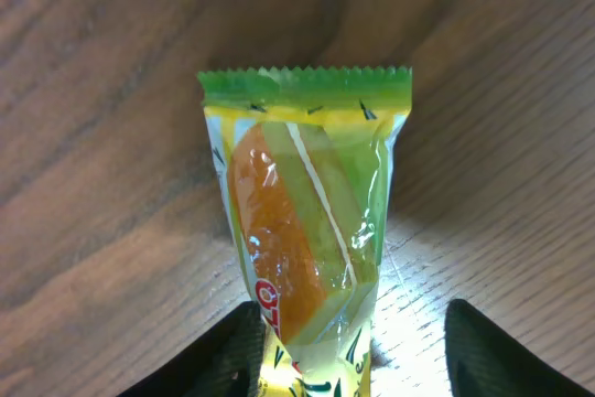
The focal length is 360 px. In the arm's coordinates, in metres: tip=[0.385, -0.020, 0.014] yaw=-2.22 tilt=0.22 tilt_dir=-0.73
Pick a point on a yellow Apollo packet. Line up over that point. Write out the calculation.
Yellow Apollo packet: at (304, 122)
Spot straight below the gripper: (348, 328)
Error right in the image ≈ -0.010 m
Error up in the image ≈ 0.053 m
Image right, in the arm's axes = (cos(yaw), sin(yaw)) = (cos(-2.22), sin(-2.22)) = (-0.605, -0.797)
Image up, in the arm's axes = (-sin(yaw), cos(yaw)) = (0.797, -0.605)
Move = error right · image right + error up · image up = -0.010 · (-0.605, -0.797) + 0.053 · (0.797, -0.605) = (0.048, -0.024) m
Goal = tip + move = (0.385, -0.020) + (0.048, -0.024) = (0.433, -0.044) m
Length of the move = √(0.048² + (-0.024)²) = 0.054 m
Lined up to begin with (within 0.02 m)? 0.054 ≥ 0.02, so no
